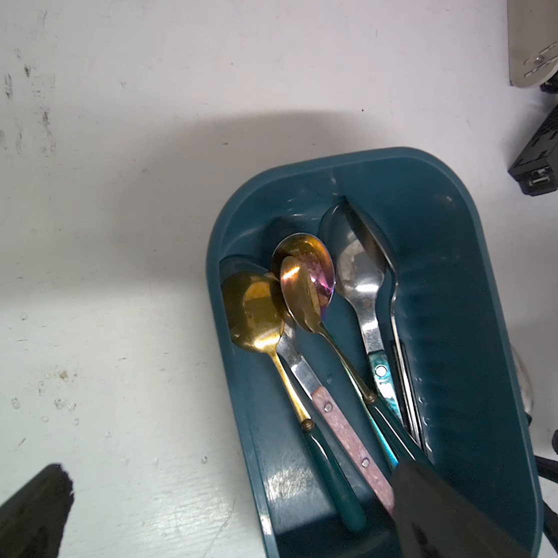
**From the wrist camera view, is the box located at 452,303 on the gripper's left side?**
No.

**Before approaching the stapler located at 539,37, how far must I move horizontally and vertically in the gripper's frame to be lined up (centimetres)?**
right by 25.9 and up by 13.7

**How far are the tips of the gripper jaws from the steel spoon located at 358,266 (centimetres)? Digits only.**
16.6

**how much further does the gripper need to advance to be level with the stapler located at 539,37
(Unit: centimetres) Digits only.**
28.2

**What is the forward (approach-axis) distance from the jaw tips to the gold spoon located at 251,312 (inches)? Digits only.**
4.6

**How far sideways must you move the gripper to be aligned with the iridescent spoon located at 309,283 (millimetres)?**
right by 46

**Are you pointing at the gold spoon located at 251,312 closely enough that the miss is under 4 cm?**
Yes.

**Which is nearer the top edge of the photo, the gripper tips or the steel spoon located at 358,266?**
The steel spoon located at 358,266.

